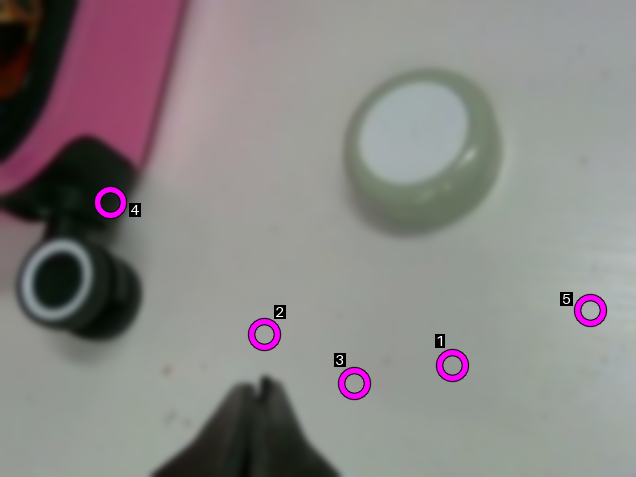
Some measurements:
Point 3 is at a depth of 33 cm.
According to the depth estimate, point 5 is 30 cm from the camera.
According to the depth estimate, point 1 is 31 cm from the camera.
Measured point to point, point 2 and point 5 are 16 cm apart.
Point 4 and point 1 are 22 cm apart.
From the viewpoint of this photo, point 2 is 36 cm away.
